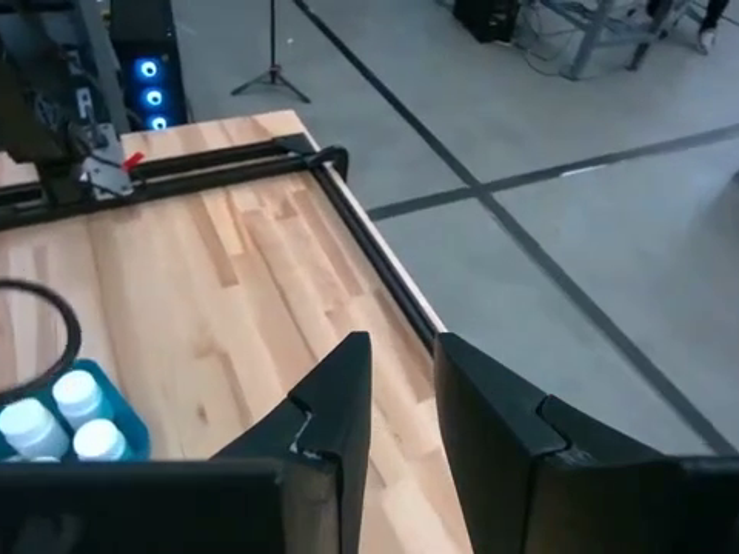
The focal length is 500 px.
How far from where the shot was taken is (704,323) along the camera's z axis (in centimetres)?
196.7

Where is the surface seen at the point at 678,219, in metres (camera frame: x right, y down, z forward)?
(1.483, -0.277, 2.400)

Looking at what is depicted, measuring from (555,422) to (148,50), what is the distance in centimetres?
217.7

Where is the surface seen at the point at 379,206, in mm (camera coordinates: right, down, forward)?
(42, -304, 2180)

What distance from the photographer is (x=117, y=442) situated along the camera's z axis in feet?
1.474

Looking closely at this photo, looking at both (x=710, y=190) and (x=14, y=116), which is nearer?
(x=14, y=116)

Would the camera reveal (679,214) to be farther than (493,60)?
No

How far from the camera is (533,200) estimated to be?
2349 mm

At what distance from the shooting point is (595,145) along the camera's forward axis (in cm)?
274.7

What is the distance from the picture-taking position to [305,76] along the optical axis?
9.436 ft

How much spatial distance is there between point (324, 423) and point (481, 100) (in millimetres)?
3115

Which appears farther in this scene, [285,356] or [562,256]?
[562,256]

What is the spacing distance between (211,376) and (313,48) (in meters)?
2.991

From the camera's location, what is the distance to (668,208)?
2.448 m

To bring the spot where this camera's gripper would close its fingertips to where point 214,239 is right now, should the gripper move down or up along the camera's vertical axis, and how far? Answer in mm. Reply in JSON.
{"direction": "up", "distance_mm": 72}

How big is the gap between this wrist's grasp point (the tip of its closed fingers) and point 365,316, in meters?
0.557

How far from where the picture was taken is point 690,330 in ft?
6.341

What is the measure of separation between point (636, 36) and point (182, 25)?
2950mm

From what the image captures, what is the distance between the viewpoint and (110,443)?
44.2 centimetres

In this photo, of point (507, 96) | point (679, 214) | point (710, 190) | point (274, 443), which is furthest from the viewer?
point (507, 96)

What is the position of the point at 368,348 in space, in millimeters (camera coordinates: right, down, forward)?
(0, 13, 94)

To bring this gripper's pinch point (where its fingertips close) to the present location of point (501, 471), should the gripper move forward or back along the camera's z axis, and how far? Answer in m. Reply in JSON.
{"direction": "back", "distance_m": 0.039}

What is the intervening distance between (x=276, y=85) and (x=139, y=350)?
8.109ft

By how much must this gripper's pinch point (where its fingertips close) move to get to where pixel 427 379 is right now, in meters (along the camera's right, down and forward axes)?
(0.060, 0.107, 0.504)

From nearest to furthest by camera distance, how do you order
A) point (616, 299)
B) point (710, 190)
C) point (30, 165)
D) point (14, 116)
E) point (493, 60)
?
point (14, 116) → point (30, 165) → point (616, 299) → point (710, 190) → point (493, 60)

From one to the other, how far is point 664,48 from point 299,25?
2755mm

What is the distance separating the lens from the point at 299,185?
0.829 m
